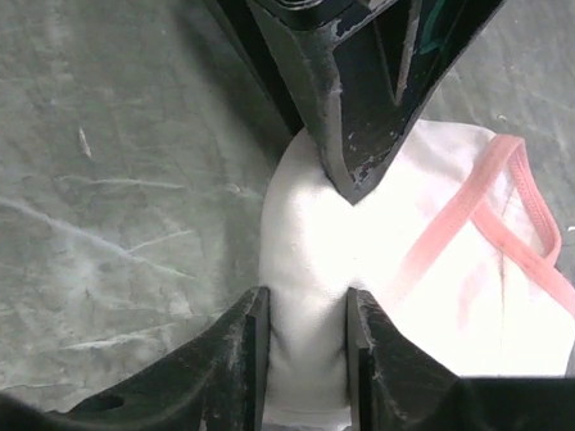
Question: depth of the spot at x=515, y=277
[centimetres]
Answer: 19.1cm

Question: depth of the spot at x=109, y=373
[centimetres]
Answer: 14.7cm

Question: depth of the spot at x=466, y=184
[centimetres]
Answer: 19.3cm

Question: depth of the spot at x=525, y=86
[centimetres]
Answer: 22.2cm

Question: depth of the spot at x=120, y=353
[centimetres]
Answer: 14.8cm

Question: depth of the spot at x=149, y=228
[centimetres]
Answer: 15.5cm

